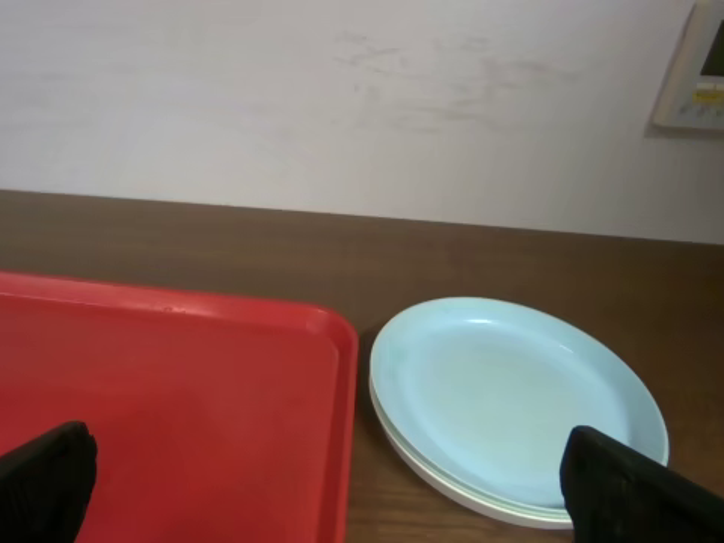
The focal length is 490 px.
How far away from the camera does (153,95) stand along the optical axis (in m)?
0.547

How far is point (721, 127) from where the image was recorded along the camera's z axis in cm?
56.7

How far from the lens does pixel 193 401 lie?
0.316 m

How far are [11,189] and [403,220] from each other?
50.8cm

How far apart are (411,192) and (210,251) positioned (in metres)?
0.254

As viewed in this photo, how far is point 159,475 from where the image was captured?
0.265m

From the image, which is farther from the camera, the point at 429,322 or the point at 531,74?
the point at 531,74

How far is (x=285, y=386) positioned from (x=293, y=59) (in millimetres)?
369

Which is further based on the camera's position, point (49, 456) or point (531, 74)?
point (531, 74)

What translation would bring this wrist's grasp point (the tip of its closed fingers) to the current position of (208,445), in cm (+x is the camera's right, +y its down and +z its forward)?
(-8.5, 7.0, 19.3)

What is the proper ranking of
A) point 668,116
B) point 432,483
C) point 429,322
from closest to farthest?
1. point 432,483
2. point 429,322
3. point 668,116

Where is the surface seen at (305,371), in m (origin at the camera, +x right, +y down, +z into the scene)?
(-0.041, 0.073, 0.354)

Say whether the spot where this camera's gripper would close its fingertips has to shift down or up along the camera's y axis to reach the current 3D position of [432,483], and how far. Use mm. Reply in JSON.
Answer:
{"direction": "down", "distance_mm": 81}

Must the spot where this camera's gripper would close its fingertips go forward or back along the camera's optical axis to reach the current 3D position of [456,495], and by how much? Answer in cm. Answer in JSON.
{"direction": "forward", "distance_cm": 16.8}

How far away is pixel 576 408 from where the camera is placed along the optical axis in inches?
13.64

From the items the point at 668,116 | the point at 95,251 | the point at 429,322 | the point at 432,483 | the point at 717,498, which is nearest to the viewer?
the point at 717,498

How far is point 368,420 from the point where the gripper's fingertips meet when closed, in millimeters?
237

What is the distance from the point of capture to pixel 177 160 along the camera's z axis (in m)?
0.584

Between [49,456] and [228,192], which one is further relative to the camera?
[228,192]

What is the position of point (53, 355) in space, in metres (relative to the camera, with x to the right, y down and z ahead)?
(-0.224, 0.061, 0.339)

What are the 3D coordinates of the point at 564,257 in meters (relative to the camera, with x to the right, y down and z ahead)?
(0.229, -0.016, 0.571)

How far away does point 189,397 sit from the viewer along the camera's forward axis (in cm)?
31.8

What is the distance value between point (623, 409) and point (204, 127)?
0.500 meters

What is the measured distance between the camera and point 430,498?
0.912 feet

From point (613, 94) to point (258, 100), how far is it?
1.292ft

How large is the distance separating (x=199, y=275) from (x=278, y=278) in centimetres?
7.5

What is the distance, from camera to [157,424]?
0.297 meters
